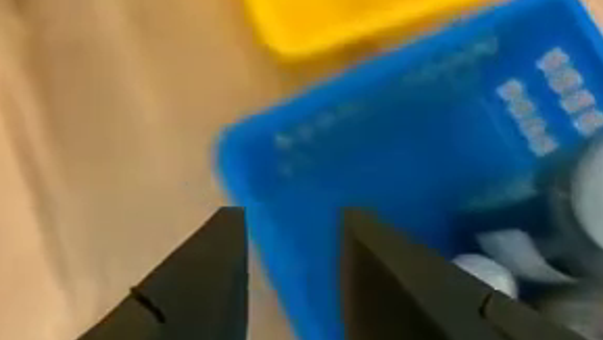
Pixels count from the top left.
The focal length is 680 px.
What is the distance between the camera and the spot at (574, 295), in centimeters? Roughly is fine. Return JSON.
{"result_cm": 18}
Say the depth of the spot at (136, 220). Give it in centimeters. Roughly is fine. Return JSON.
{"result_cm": 23}
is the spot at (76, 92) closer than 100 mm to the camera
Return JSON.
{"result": false}
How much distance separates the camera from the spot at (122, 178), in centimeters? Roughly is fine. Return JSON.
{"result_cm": 23}
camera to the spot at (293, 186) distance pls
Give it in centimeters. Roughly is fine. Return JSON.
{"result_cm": 23}
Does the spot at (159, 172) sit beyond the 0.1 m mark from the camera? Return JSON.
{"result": true}
